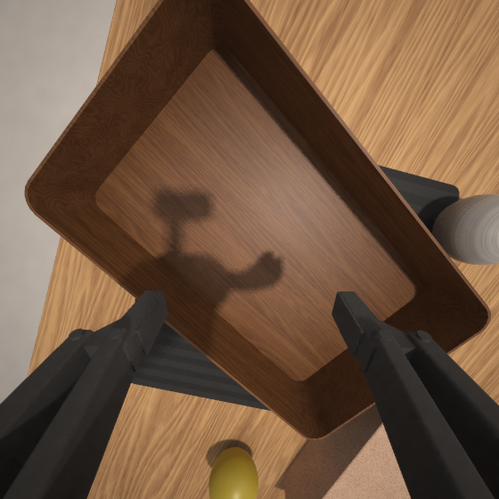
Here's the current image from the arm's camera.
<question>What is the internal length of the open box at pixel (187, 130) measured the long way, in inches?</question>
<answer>13</answer>
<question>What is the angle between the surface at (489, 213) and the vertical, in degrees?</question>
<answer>39</answer>
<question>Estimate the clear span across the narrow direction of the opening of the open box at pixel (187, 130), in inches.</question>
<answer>8</answer>
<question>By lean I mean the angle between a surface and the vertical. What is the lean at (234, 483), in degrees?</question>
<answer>29</answer>
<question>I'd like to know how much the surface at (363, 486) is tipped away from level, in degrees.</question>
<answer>0</answer>
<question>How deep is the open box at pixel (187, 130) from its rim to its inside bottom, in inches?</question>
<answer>3</answer>
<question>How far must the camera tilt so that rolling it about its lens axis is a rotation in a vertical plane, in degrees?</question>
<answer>77</answer>
